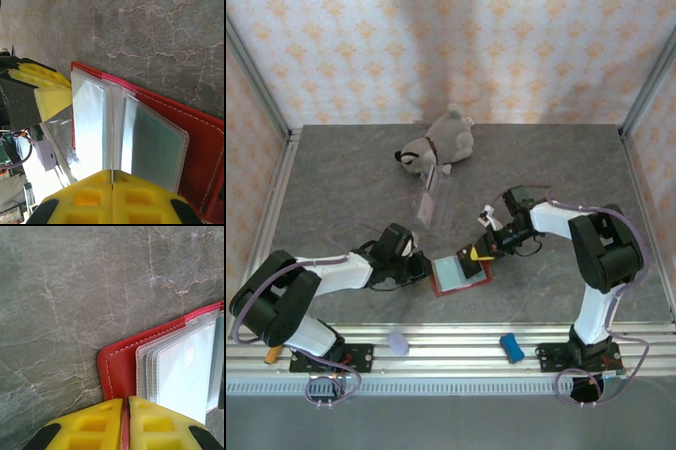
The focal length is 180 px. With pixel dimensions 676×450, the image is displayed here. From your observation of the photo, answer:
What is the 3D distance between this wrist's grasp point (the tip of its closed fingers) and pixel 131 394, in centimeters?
0.7

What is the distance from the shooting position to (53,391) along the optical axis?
0.243ft

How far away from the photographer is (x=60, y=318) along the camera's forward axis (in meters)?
0.068

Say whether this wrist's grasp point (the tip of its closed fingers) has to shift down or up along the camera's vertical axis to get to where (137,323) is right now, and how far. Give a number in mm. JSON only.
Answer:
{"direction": "up", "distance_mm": 42}

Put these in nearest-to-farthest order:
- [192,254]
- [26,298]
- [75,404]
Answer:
[26,298] → [75,404] → [192,254]

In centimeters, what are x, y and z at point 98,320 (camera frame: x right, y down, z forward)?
(-0.6, -0.7, 7.8)

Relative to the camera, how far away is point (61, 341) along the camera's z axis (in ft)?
0.232

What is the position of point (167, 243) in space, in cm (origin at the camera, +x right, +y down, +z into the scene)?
(2.7, -4.7, 8.9)

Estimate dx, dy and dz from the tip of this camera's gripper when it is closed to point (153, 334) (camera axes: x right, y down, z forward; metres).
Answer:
(0.016, -0.037, 0.002)

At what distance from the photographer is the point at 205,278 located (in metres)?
0.116

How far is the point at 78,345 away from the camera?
75 mm

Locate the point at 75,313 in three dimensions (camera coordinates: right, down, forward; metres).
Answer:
(-0.014, -0.009, 0.071)

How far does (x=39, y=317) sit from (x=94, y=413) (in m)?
0.042

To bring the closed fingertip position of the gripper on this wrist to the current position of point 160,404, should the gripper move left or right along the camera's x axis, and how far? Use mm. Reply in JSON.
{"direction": "right", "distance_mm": 21}

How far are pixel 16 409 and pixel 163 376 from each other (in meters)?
0.066

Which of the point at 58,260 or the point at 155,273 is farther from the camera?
the point at 155,273

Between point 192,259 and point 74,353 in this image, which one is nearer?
point 74,353

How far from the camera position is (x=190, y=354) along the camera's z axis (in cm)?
10.5

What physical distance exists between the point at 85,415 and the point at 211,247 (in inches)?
4.77

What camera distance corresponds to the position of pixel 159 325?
0.100m

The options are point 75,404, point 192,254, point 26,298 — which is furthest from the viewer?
point 192,254

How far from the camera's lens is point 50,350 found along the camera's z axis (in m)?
0.069

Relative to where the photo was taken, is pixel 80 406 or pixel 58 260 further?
pixel 80 406

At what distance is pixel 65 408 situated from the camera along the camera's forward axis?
0.260 feet

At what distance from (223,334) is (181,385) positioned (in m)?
0.047

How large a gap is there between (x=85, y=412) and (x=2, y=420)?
29 millimetres

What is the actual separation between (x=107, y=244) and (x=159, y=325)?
50mm
